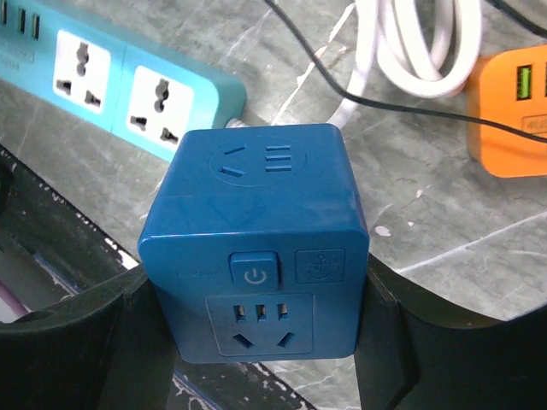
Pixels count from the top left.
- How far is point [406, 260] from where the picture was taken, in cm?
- 20.4cm
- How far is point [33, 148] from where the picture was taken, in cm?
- 26.9cm
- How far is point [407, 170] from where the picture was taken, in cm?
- 18.9cm
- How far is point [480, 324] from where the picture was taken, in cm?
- 6.3cm
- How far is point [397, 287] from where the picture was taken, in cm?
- 9.4cm
